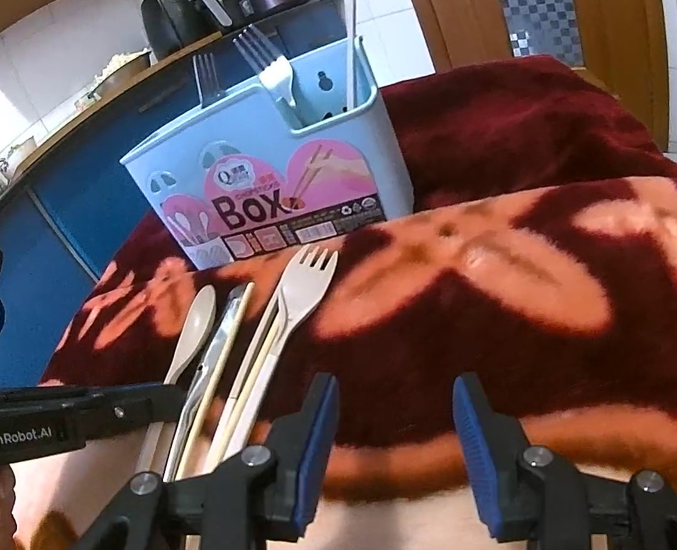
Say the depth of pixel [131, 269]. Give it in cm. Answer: 40.3 centimetres
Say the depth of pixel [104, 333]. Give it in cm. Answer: 30.1 centimetres
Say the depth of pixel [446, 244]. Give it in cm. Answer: 19.4 centimetres
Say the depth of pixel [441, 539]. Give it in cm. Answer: 9.6 centimetres
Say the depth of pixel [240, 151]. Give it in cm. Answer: 22.1 centimetres
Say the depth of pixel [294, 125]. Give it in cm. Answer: 24.5 centimetres
